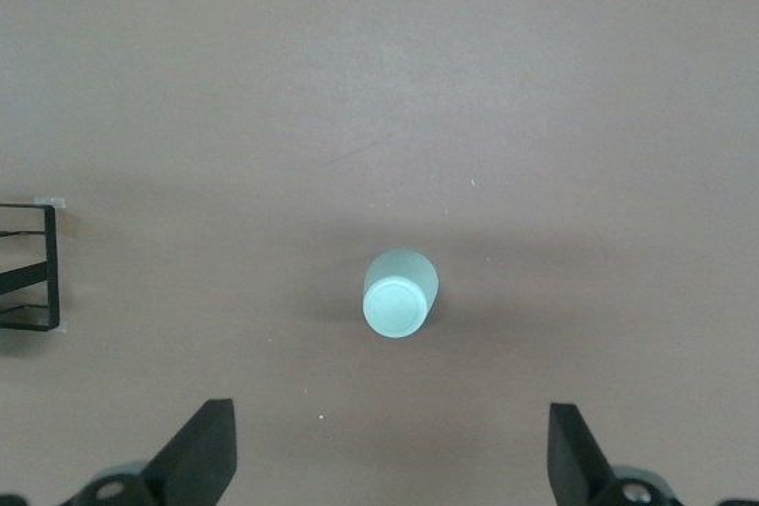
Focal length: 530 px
Compute the depth of the light blue cup at [399, 278] in camera coordinates. Reply in plain English.
In this image, the depth of the light blue cup at [399, 278] is roughly 46.8 cm.
